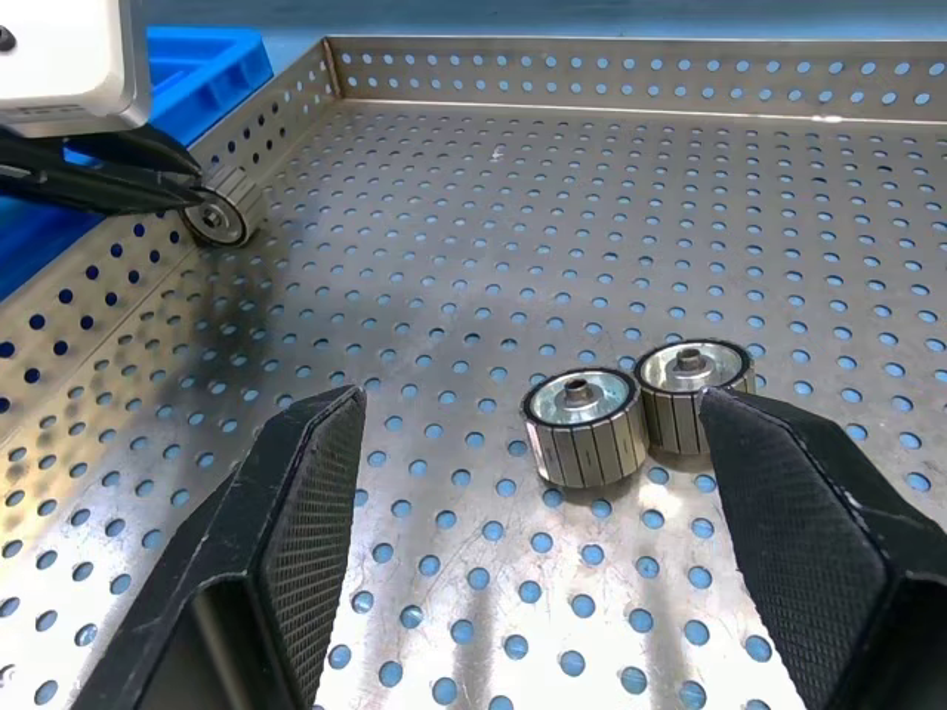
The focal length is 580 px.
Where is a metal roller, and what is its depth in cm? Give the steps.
Location: (583, 417)
Endpoints: (528, 437), (642, 418)
Span in the image = sqrt((642 - 528)^2 + (437 - 418)^2) = 116 px
Real span: about 3.3 cm
Distance = focal length * real span / span in the image = 580 * 3.3 / 116 = 16.5 cm
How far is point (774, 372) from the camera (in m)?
0.206
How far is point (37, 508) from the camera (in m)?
0.204
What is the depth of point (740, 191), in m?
0.278
